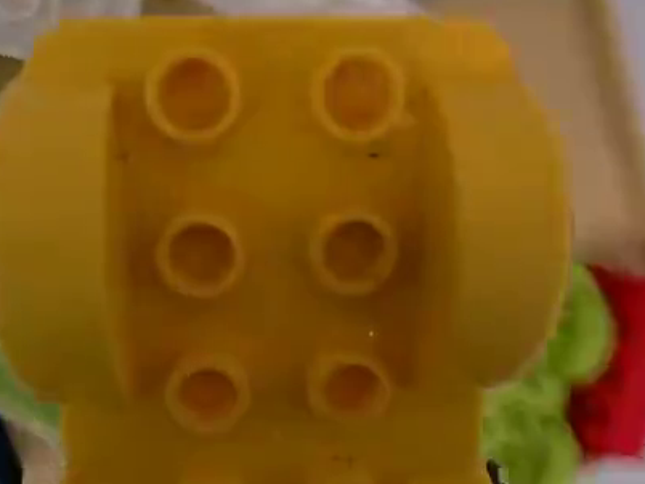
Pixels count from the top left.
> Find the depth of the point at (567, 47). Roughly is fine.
22cm
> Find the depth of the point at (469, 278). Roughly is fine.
7cm
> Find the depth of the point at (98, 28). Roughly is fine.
7cm
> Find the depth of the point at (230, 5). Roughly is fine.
18cm
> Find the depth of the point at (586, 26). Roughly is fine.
22cm
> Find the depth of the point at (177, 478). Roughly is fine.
8cm
